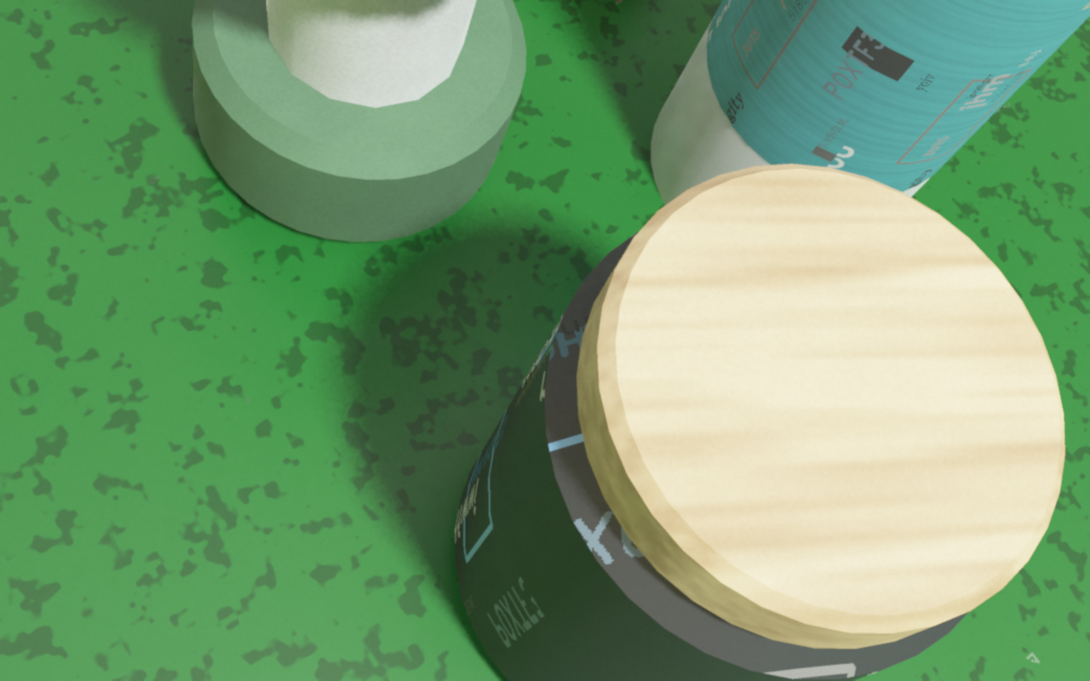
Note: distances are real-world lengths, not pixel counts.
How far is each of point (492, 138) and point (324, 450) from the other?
73mm

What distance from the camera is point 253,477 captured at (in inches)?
10.32

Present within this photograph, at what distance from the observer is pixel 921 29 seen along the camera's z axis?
226 mm

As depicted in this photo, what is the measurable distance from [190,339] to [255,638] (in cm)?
6.4

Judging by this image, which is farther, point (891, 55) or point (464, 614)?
point (464, 614)

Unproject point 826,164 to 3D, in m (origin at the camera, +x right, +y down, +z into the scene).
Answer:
(0.057, -0.036, 0.265)

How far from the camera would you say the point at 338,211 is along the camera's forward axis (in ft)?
0.891

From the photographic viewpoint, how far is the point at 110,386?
0.862 ft

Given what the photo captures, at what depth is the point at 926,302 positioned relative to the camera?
18.9 centimetres

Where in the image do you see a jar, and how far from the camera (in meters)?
(764, 446), 0.174 meters

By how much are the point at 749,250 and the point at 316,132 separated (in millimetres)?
106

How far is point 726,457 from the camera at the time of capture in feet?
0.564

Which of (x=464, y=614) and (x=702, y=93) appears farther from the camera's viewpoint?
(x=702, y=93)

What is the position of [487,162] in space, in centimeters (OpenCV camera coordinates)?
(-1.3, -3.9, 28.4)

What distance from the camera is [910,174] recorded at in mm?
269

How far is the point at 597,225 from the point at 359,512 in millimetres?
89

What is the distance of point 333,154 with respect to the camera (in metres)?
0.257

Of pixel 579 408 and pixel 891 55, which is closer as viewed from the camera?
pixel 579 408
